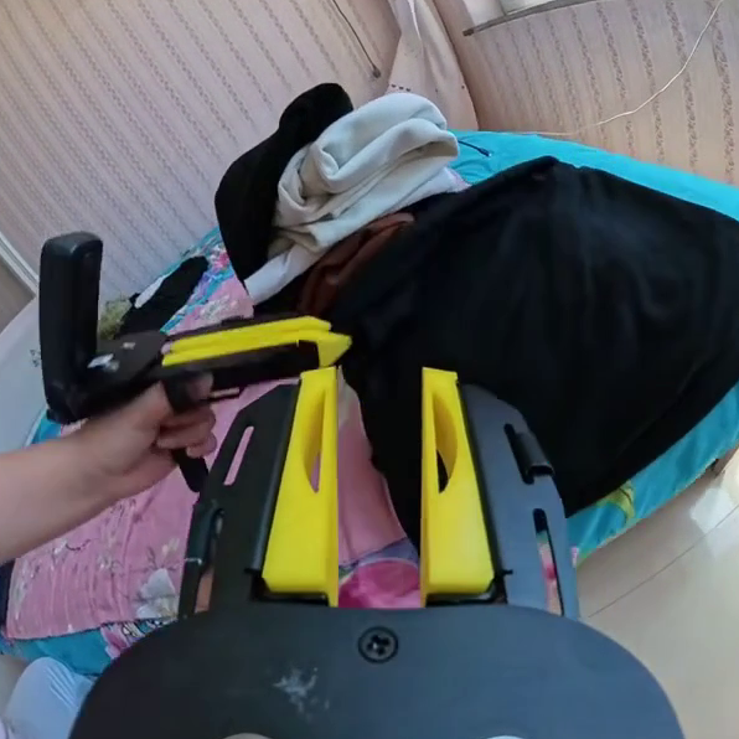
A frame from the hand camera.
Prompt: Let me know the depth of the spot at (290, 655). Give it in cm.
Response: 4.2 centimetres

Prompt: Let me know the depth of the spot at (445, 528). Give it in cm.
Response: 6.7 centimetres

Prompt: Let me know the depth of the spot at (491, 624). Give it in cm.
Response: 4.4 centimetres

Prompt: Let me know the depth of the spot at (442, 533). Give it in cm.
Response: 6.6 centimetres

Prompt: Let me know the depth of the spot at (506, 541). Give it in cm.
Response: 6.3 centimetres

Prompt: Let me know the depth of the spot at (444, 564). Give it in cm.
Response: 6.0 centimetres

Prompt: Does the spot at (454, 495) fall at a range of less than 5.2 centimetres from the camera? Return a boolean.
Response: false

